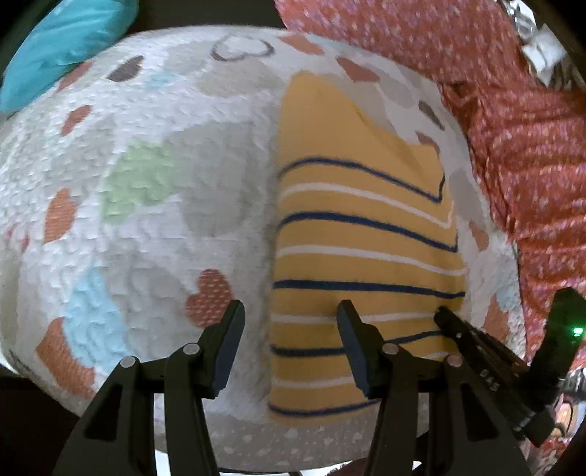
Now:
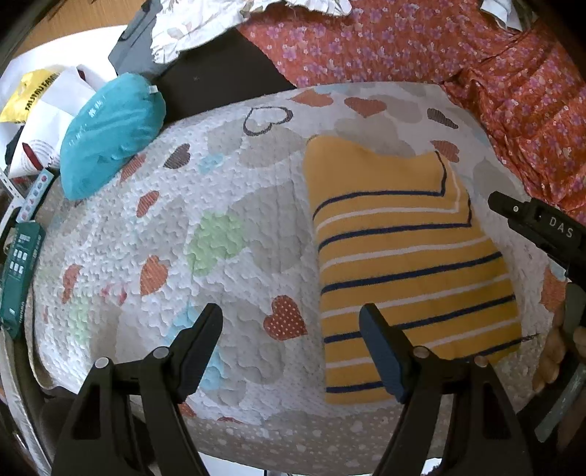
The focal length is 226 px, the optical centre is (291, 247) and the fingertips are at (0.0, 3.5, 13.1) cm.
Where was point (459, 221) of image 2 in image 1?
[448, 241]
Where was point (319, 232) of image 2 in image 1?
[290, 198]
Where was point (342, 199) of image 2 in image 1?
[334, 165]
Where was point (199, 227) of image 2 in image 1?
[123, 157]
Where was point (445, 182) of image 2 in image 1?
[442, 188]
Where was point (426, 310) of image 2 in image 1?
[394, 330]
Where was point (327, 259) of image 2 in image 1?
[298, 242]
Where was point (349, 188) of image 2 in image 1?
[344, 154]
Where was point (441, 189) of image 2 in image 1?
[439, 195]
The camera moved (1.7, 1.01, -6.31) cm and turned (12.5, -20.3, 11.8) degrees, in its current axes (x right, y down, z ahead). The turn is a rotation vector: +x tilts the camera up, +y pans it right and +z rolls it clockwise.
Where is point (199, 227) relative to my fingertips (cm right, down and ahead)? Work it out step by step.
Match in image 1: (123, 157)
Lens distortion: too large to triangulate
Estimated depth ≈ 29.8 cm
Right of the camera ≈ -12.8 cm
Down from the camera ≈ -2.7 cm
From the fingertips = (right, down, depth) − fingertips = (-12.8, -2.7, 29.8) − (0.0, 3.5, 13.1) = (-12.8, -6.2, 16.7) cm
If I closed now, would that point be between the fingertips? no
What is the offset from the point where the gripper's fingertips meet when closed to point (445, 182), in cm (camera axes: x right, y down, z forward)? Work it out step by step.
Match in image 1: (442, 188)
Lens distortion: too large to triangulate
Estimated depth ≈ 20.9 cm
Right of the camera ≈ 17.9 cm
Down from the camera ≈ -7.5 cm
From the fingertips = (right, down, depth) − fingertips = (17.9, -7.5, 20.9) − (0.0, 3.5, 13.1) = (17.9, -11.0, 7.8) cm
If I closed now, would that point be between the fingertips? no
